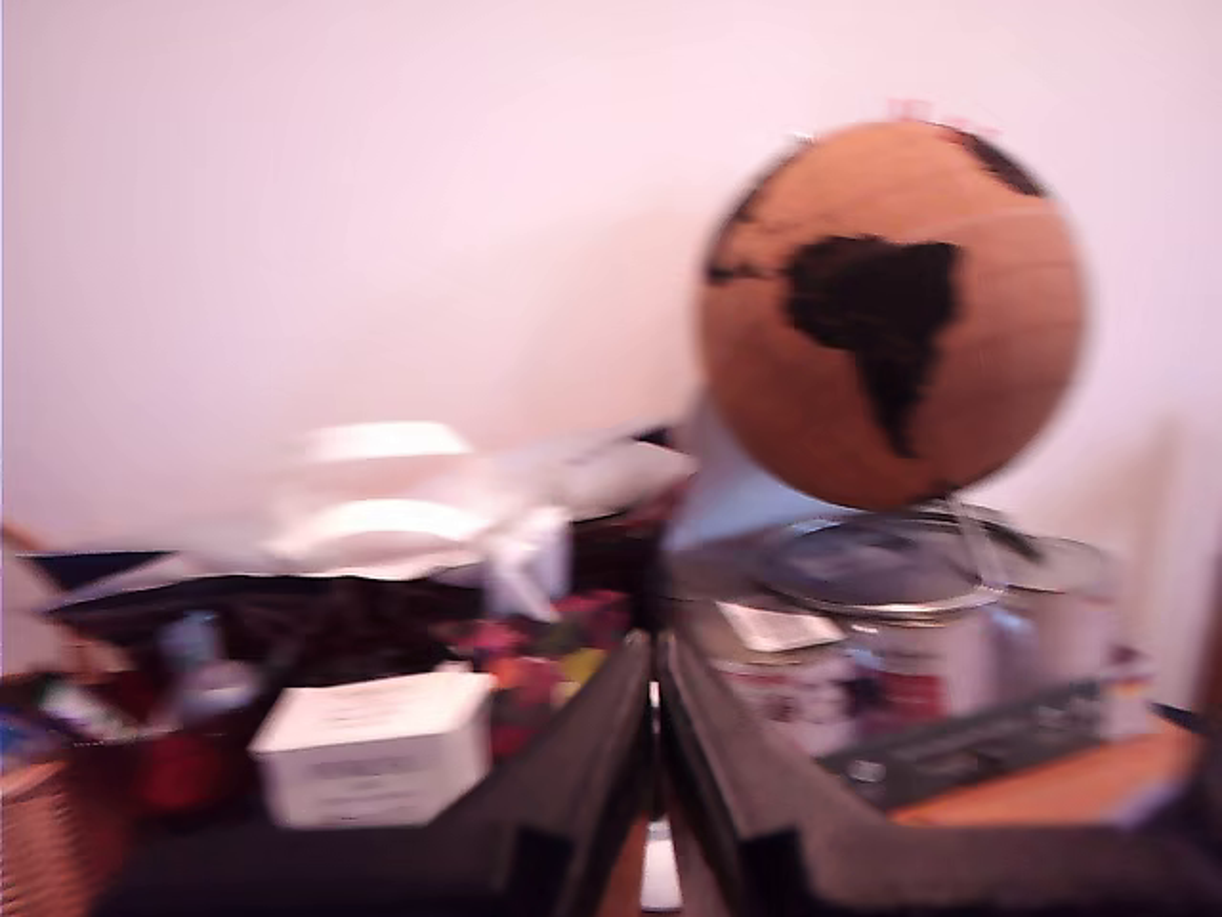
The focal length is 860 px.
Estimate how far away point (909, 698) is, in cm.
54.7
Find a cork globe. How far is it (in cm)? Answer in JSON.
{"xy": [892, 316], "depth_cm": 46.9}
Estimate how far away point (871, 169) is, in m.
0.474
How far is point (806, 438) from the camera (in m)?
0.519
